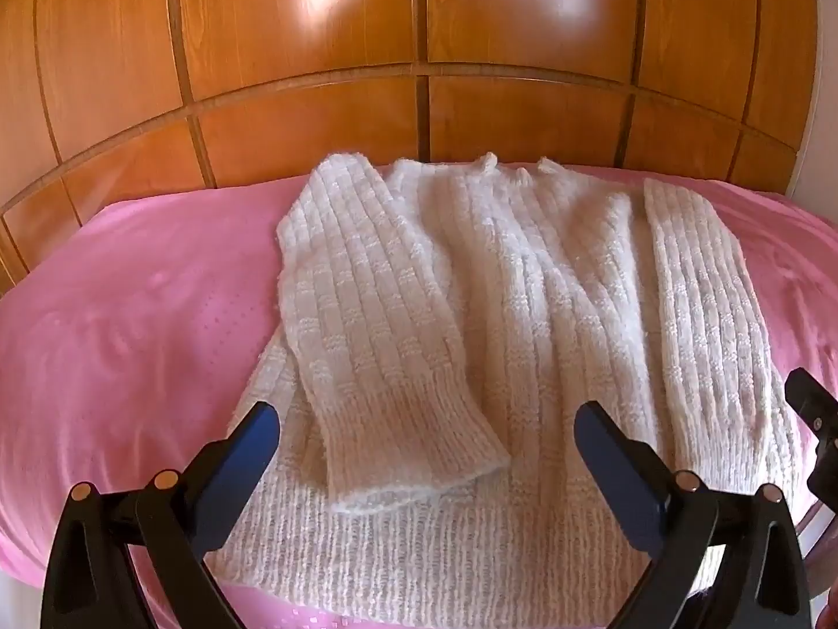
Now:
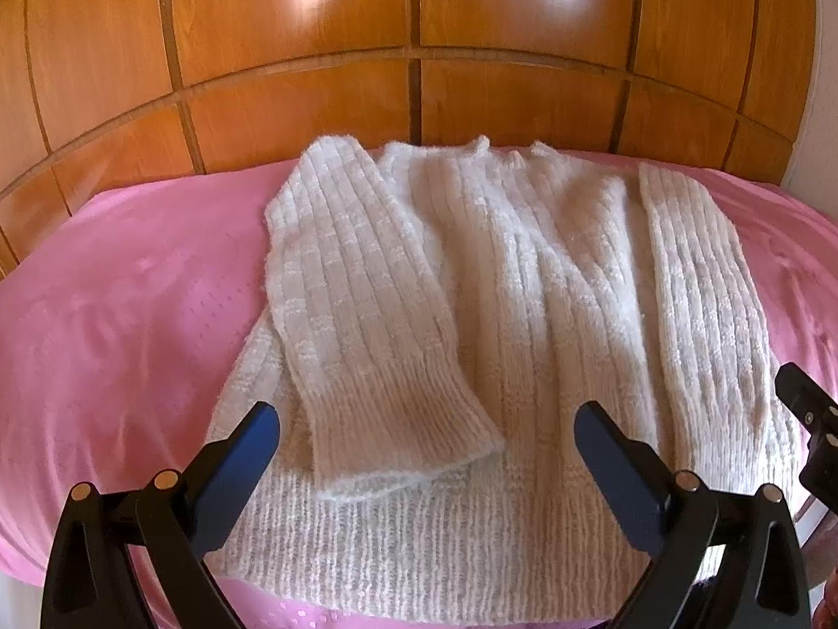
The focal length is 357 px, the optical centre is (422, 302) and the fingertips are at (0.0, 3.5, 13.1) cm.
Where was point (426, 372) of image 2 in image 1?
[435, 391]
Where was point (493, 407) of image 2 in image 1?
[500, 426]
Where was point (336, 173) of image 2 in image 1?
[346, 193]
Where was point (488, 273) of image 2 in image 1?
[495, 294]
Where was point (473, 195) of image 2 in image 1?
[481, 216]
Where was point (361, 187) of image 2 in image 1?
[371, 207]
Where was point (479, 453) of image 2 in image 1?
[486, 469]
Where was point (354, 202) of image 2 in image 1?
[364, 221]
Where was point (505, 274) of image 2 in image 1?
[512, 296]
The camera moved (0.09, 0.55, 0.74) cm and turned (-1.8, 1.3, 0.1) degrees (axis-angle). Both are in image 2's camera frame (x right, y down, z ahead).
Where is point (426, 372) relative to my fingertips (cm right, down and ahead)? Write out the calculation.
In image 1: (435, 391)
Lens distortion: small
Without the rotation = (435, 391) rotated by (1.8, -1.3, -0.1) degrees = (427, 379)
Disparity in y = 379 - 372 = 7 px, too small to triangulate
Estimated depth ≈ 16.8 cm
Right of the camera = (x - centre x) * depth / focal length = (426 - 422) * 16.8 / 357 = 0.2 cm
Down from the camera = (y - centre y) * depth / focal length = (372 - 302) * 16.8 / 357 = 3.3 cm
From the fingertips = (right, down, depth) - fingertips = (0.2, 3.3, 16.8) - (0.0, 3.5, 13.1) = (0.2, -0.2, 3.7) cm
Between the fingers? no
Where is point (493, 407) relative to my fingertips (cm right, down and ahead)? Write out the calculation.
In image 1: (500, 426)
Lens distortion: small
Without the rotation = (500, 426) rotated by (1.8, -1.3, -0.1) degrees = (491, 413)
Disparity in y = 413 - 407 = 6 px, too small to triangulate
Estimated depth ≈ 15.4 cm
Right of the camera ≈ 3.2 cm
Down from the camera ≈ 4.8 cm
From the fingertips = (right, down, depth) - fingertips = (3.2, 4.8, 15.4) - (0.0, 3.5, 13.1) = (3.2, 1.3, 2.3) cm
Between the fingers? no
